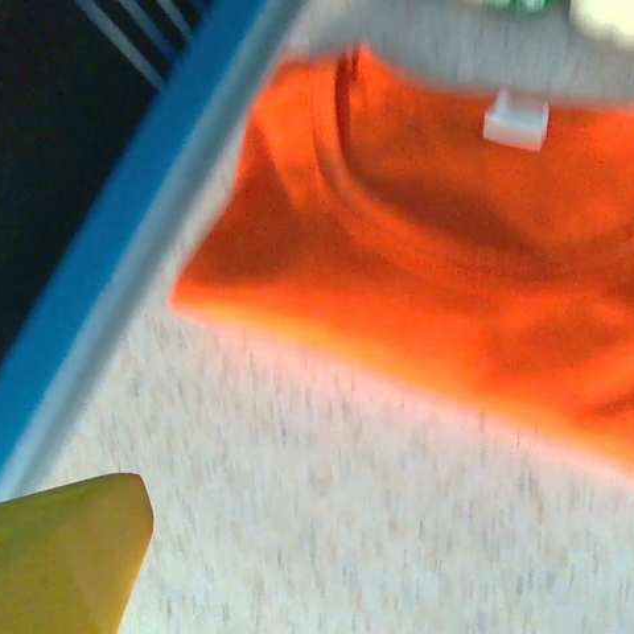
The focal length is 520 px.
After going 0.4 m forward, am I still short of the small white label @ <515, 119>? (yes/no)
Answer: No.
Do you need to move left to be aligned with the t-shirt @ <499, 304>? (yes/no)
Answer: No.
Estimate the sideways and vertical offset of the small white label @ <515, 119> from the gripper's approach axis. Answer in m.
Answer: Right 0.050 m, then up 0.047 m.
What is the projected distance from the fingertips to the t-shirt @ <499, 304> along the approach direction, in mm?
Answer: 127 mm.
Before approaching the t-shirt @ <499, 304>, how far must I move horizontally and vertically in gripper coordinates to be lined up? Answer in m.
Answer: Right 0.041 m, then down 0.020 m.
